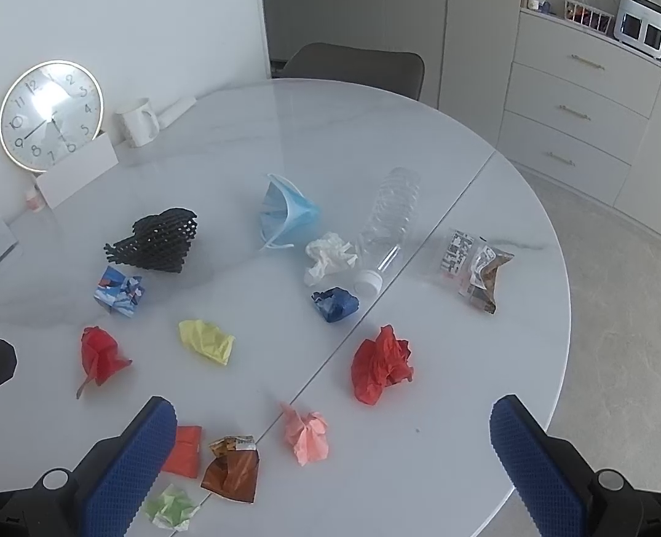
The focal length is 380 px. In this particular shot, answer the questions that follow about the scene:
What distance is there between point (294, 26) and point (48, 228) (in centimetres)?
232.6

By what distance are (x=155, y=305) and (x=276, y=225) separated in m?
0.20

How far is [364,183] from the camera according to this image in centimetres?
62.4

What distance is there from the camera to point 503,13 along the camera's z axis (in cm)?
147.5

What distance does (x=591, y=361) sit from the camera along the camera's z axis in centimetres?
114.9

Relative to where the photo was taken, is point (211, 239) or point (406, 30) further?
point (406, 30)

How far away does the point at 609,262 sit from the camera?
1481 mm

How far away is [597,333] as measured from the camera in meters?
1.23

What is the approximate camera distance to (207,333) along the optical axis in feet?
1.35

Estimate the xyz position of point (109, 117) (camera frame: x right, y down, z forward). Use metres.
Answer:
(-0.547, -0.387, 0.775)

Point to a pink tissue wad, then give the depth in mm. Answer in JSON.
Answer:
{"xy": [305, 433], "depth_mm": 327}

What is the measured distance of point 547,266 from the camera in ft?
1.59

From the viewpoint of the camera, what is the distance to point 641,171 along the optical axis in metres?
1.48

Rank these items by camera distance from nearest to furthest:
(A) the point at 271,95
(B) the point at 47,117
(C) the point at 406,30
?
1. (B) the point at 47,117
2. (A) the point at 271,95
3. (C) the point at 406,30

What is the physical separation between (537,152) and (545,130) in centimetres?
15.5

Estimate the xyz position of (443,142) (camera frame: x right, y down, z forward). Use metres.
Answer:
(0.229, -0.261, 0.723)

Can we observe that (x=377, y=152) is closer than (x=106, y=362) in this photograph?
No

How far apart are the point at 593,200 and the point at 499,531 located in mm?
1850
